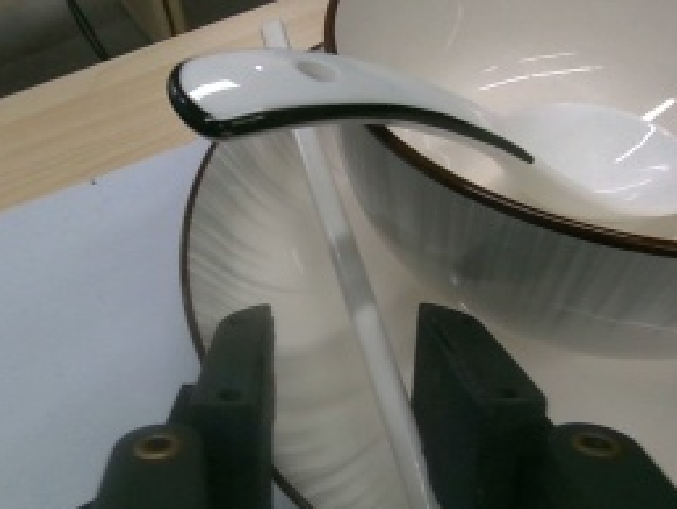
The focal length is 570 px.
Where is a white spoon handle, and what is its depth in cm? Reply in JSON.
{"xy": [241, 90], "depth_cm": 7.9}
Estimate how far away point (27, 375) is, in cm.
15.7
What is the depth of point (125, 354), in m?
0.158
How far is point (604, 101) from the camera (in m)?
0.148
